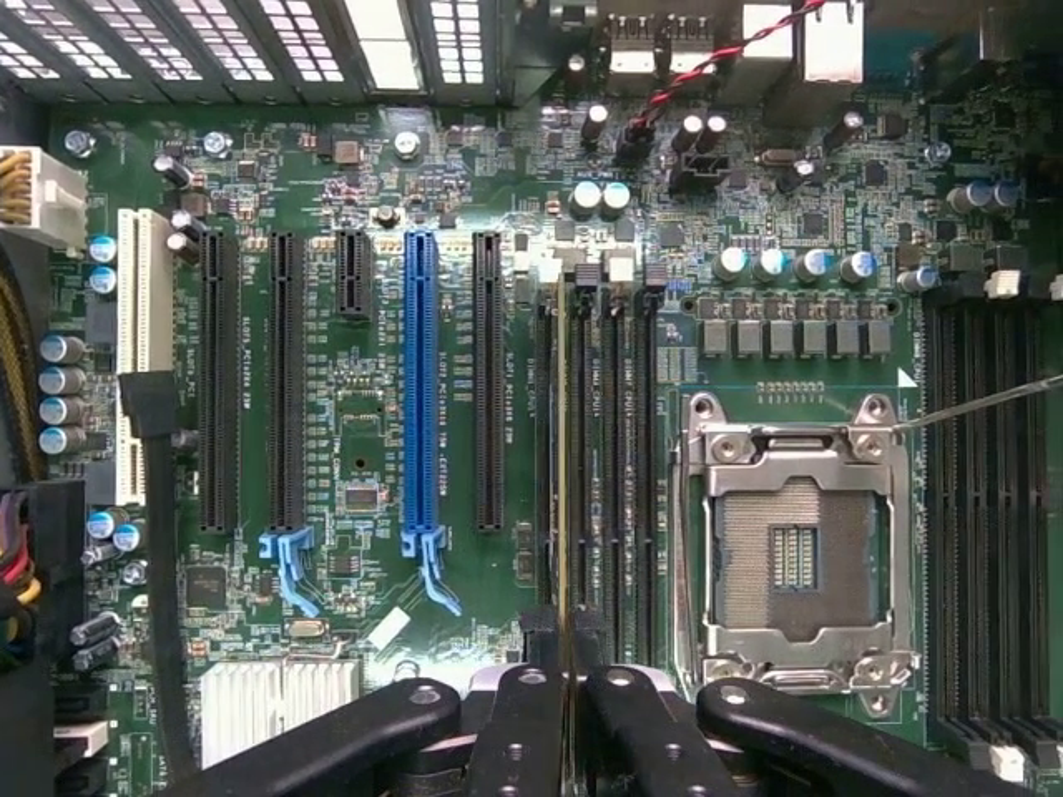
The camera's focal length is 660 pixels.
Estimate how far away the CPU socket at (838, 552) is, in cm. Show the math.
True span ~ 6.6 cm
Endpoints: (705, 559), (911, 549)
Span in the image = sqrt((911 - 705)**2 + (559 - 549)**2) = 206 px
Distance from the camera = focal length * true span / span in the image = 660 * 6.6 / 206 = 21.1 cm
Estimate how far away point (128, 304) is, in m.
0.186
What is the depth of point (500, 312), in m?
0.201
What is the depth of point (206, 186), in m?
0.201
